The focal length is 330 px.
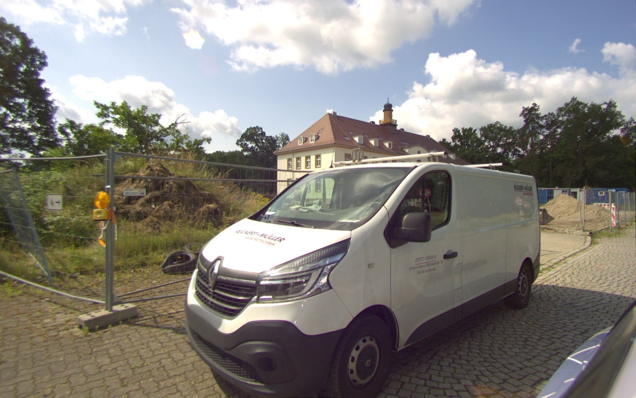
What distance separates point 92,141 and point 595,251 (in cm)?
5217

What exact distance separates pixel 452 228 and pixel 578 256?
8.19m

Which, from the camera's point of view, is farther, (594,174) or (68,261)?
(594,174)

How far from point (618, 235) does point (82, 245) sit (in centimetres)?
1906

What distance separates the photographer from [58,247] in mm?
7183

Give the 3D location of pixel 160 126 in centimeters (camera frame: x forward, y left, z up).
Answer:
(6214, 2897, 1253)

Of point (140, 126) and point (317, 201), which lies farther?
point (140, 126)

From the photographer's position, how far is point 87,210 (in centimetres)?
890

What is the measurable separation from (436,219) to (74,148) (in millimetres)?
49046

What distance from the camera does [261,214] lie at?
3.86 meters

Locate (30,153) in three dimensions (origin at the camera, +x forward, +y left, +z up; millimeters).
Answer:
(42513, 36589, 5198)

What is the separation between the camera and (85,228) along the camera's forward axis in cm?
806

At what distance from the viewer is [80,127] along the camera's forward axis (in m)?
45.0

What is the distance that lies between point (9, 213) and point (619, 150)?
101170 millimetres

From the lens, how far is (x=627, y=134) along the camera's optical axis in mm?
71871

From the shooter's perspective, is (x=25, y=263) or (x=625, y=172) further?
(x=625, y=172)

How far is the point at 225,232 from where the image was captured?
11.2 ft

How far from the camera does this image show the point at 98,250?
22.4ft

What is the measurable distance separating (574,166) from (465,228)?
89845 mm

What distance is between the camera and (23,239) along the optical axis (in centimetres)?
727

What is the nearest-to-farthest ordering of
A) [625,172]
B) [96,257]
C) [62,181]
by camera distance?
[96,257], [62,181], [625,172]

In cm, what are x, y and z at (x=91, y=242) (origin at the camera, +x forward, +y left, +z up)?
(772, 522, -106)

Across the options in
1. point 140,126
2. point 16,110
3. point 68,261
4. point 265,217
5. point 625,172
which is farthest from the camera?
point 625,172
